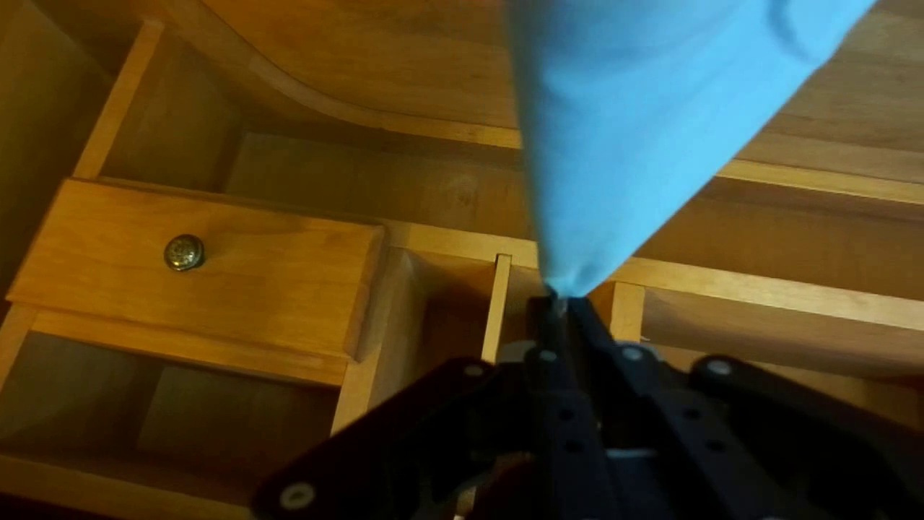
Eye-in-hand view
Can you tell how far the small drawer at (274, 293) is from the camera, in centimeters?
29.3 cm.
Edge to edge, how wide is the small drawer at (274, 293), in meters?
0.076 m.
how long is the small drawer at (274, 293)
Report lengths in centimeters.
19.8 cm.
